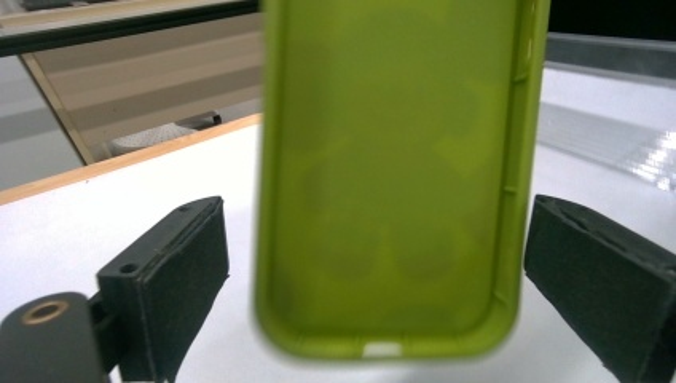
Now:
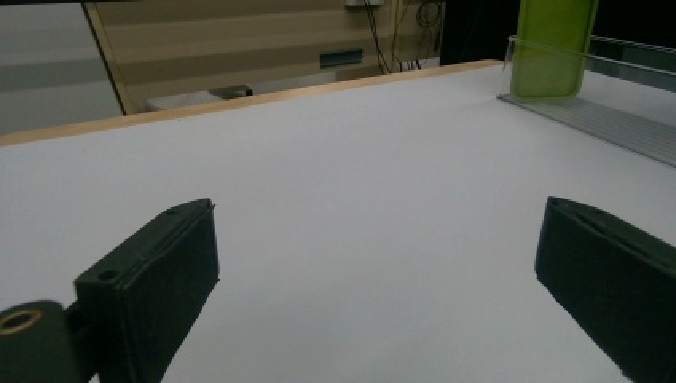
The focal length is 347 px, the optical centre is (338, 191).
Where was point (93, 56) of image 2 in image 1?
[38, 107]
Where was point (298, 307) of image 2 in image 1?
out of view
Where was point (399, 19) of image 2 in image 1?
hidden
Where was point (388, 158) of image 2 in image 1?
hidden
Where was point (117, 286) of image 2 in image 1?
on the gripper
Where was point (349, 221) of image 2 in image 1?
[248, 289]
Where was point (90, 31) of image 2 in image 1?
[31, 81]
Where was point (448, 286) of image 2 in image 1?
[346, 367]
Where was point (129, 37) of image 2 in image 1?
[76, 82]
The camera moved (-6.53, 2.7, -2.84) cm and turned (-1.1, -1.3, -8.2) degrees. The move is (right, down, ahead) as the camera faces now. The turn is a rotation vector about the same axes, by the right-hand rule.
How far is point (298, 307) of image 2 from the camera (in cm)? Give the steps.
Same point in image 1: out of view, so can't triangulate
Depth ≈ 18.1 cm
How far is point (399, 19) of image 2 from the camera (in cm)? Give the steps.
Same point in image 1: hidden, so can't triangulate
Depth ≈ 158.7 cm
